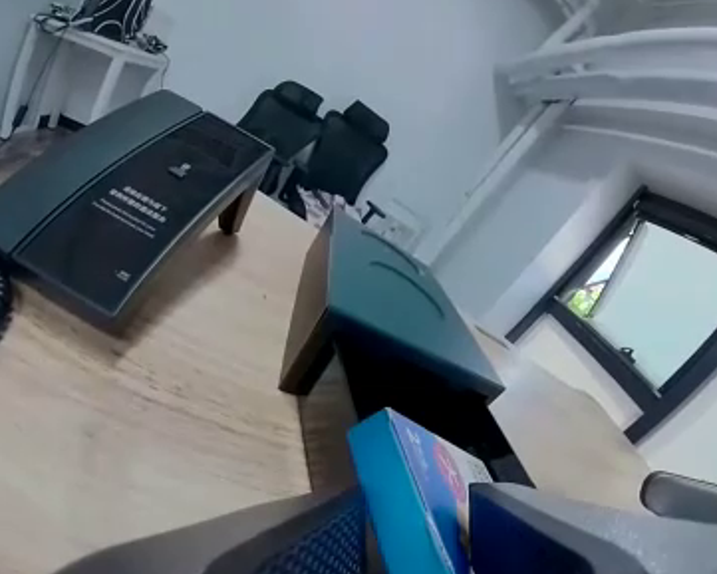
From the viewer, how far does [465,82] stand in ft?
6.637

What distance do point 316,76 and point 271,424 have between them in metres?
2.372

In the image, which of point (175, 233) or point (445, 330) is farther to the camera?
point (445, 330)

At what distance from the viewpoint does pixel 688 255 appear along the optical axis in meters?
1.009

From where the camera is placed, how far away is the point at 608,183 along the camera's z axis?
50.10 inches

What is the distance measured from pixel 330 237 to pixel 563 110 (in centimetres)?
224.6

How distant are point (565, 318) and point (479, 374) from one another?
1.634 m

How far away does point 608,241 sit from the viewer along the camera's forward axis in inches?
53.96

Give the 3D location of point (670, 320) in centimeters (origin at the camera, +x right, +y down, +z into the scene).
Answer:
(157.9, 10.4, 103.0)

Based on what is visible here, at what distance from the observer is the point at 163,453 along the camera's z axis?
0.386ft

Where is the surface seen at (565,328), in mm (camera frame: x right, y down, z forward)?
(1150, 203, 1417)

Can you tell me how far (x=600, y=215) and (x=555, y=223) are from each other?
10.88 inches

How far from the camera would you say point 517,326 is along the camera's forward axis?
65.37 inches

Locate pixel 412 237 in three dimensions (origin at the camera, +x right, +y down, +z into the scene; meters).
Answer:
(0.432, -0.418, 2.470)

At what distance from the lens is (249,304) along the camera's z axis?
0.247 meters

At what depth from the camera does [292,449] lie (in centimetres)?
15.4

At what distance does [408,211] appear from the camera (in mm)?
2381

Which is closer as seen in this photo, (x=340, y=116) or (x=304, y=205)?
(x=304, y=205)

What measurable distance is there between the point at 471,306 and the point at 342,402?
5.853 feet

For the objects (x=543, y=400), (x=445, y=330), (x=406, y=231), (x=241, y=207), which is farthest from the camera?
(x=406, y=231)

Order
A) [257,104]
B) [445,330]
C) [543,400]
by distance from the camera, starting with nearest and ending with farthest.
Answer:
[445,330]
[543,400]
[257,104]

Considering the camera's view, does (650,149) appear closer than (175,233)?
No

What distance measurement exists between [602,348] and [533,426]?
124.8 centimetres
